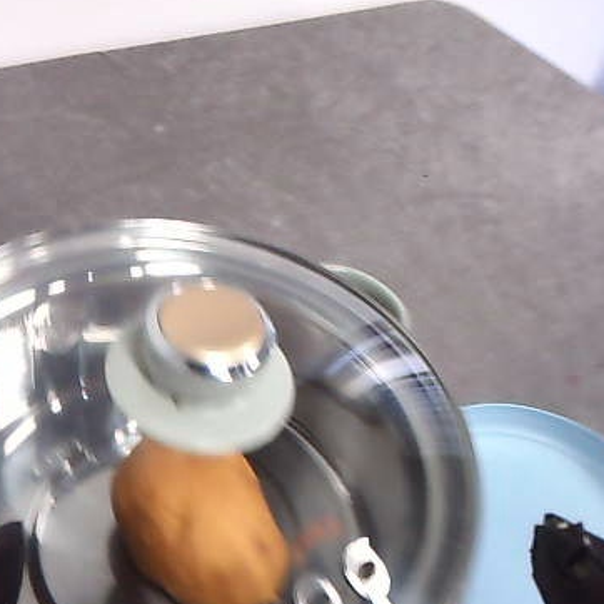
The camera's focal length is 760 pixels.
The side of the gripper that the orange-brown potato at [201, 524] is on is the left.
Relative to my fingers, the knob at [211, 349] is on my left.
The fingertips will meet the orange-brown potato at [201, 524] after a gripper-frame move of 1.3 inches left, 3.7 inches down and 6.4 inches forward.
